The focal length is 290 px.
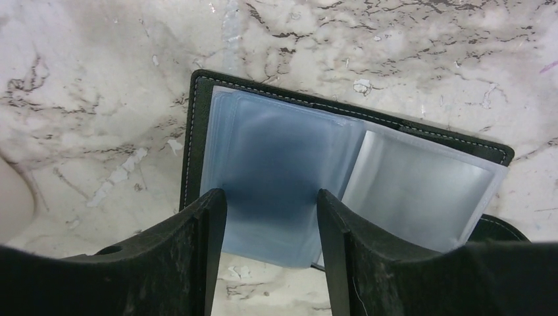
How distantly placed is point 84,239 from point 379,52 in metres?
0.211

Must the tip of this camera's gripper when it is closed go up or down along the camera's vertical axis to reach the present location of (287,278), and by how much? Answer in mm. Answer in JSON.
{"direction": "down", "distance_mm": 60}

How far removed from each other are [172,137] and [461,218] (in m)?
0.156

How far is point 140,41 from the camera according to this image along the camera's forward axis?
0.435 ft

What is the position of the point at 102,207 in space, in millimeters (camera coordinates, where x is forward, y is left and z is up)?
(175, 110, -29)

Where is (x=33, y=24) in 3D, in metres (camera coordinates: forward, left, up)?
(0.133, 0.116, 0.064)

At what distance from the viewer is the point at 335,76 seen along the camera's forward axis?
5.23 inches

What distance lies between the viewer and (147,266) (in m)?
0.062

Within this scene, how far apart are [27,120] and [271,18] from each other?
143mm

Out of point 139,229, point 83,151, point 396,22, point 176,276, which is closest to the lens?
point 176,276

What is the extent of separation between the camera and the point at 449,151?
13.9 centimetres

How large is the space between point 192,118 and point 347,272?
105 millimetres

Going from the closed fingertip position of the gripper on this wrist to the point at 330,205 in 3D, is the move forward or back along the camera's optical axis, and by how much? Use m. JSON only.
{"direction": "back", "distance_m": 0.033}

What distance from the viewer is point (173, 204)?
0.559ft

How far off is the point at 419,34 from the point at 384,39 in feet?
0.049

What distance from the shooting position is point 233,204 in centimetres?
15.6

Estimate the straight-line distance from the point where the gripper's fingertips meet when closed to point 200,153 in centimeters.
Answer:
4.4

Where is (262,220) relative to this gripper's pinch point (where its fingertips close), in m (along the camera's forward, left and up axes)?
(0.011, 0.005, -0.015)

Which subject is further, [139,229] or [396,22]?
[139,229]

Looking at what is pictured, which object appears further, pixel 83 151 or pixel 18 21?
pixel 83 151

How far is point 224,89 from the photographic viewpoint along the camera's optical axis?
0.451 ft

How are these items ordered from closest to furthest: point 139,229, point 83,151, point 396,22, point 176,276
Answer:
point 176,276 < point 396,22 < point 83,151 < point 139,229

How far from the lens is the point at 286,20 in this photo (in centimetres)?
12.5

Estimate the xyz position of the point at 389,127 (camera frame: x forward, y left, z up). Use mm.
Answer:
(140, -54, 16)

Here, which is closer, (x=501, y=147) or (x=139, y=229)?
(x=501, y=147)

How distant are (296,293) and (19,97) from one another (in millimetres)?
199

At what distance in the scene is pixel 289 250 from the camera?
16.8 centimetres
